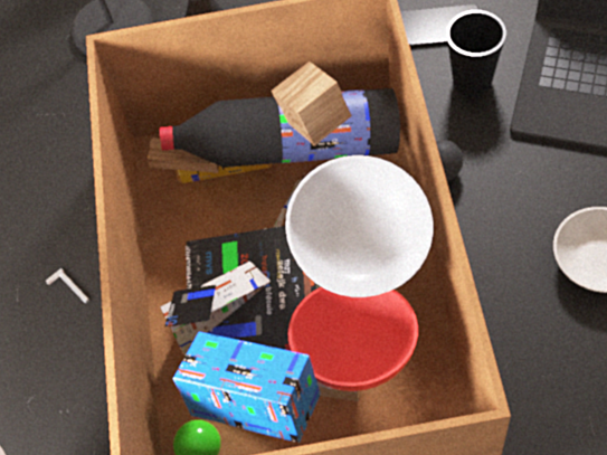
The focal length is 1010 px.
How much farther into the scene does pixel (326, 63) lie than the box @ (248, 386)? -> around 1.2 ft
Say the depth of pixel (126, 231). -> around 4.2 ft
I'd like to know the distance between the bottle @ (278, 140) and the hex key @ (69, 283). -> around 1.1 ft
How far away from the viewer does the bowl @ (603, 249) sit? -> around 4.3 ft
how far is it the box @ (248, 386) to pixel (239, 153) -> around 1.2 ft
i need the depth for the bottle @ (278, 140) -> around 4.3 ft
How do the hex key @ (69, 283) and pixel (167, 0) compare, which is closer to the camera? -> the hex key @ (69, 283)
Which sits further from the lens, pixel (322, 21) or pixel (484, 445)? -> pixel (322, 21)
